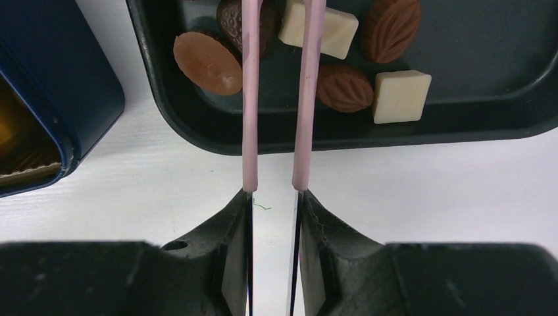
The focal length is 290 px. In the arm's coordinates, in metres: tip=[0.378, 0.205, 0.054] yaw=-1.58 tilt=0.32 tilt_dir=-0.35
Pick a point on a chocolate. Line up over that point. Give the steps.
Chocolate: pixel (392, 22)
Spot straight below the gripper: (267, 147)
Gap right in the image ~ 0.059 m
Gap up in the image ~ 0.077 m
Image right, in the arm's axes = (cos(yaw), sin(yaw)) = (cos(-1.58), sin(-1.58)) = (-0.009, -1.000)
Image up, in the arm's axes = (-sin(yaw), cos(yaw)) = (1.000, -0.009)
Move = gap right * image right + gap up * image up = 0.059 * (-0.009, -1.000) + 0.077 * (1.000, -0.009) = (0.076, -0.060) m
Goal = tip + move = (0.378, 0.205) + (0.076, -0.060) = (0.454, 0.145) m
Length of the move = sqrt(0.076**2 + (-0.060)**2) = 0.097 m
Lined up before moving (within 0.02 m)? 0.097 >= 0.02, so no
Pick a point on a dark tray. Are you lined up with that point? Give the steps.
Dark tray: pixel (485, 45)
Spot straight below the gripper: (267, 147)
Gap right in the image ~ 0.123 m
Gap up in the image ~ 0.062 m
Image right, in the arm's axes = (cos(yaw), sin(yaw)) = (cos(-1.58), sin(-1.58)) = (-0.009, -1.000)
Image up, in the arm's axes = (-sin(yaw), cos(yaw)) = (1.000, -0.009)
Move = gap right * image right + gap up * image up = 0.123 * (-0.009, -1.000) + 0.062 * (1.000, -0.009) = (0.061, -0.124) m
Goal = tip + move = (0.378, 0.205) + (0.061, -0.124) = (0.439, 0.081) m
Length of the move = sqrt(0.061**2 + (-0.124)**2) = 0.138 m
Lined up (within 0.02 m)? 0.138 >= 0.02, so no
